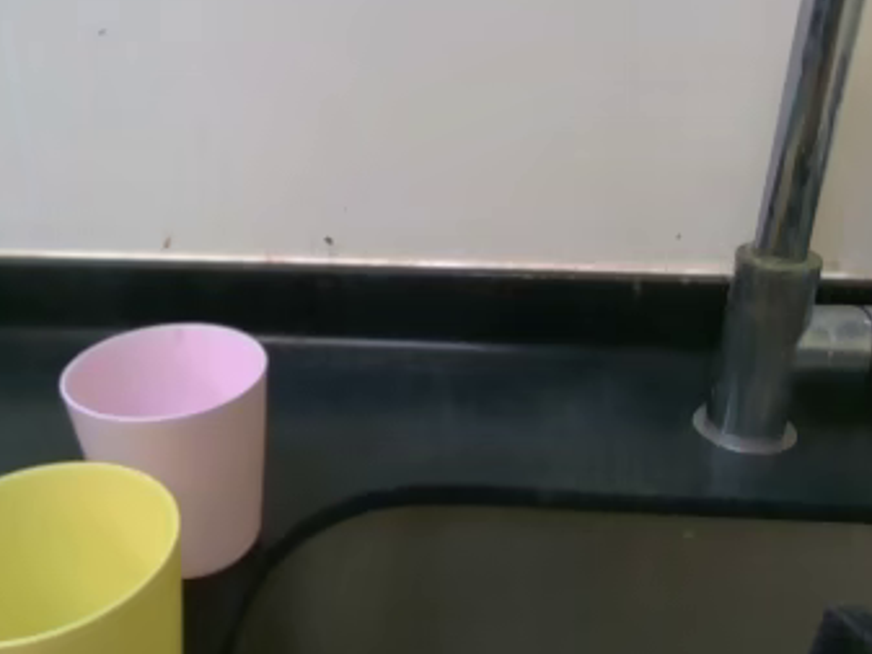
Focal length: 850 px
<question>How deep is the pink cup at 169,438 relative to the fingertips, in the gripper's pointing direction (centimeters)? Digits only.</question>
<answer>16.9</answer>
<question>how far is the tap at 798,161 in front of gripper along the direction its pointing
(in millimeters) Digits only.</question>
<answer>277</answer>
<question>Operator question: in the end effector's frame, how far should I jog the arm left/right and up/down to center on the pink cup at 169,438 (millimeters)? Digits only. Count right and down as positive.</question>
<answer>(-85, 92)</answer>
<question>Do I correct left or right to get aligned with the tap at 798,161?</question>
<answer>right</answer>
